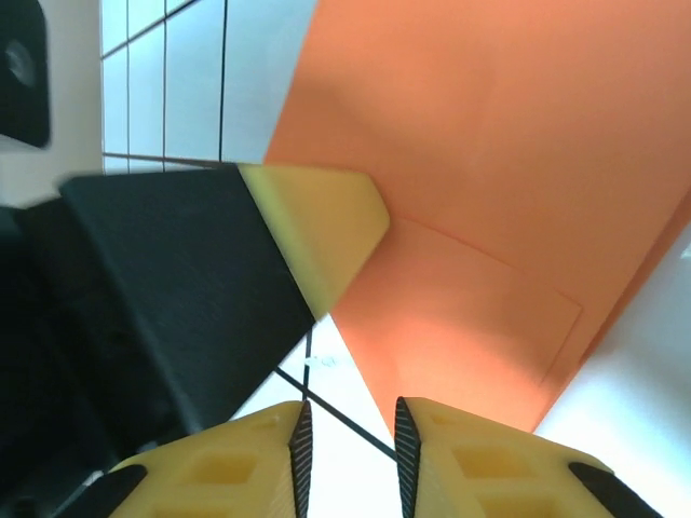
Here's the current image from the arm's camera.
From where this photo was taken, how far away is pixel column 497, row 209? Roughly 0.11 metres.
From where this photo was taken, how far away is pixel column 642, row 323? Roughly 0.10 metres.
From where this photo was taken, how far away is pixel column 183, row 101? Roughly 0.29 metres.
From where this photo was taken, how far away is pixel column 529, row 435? Roughly 0.07 metres.
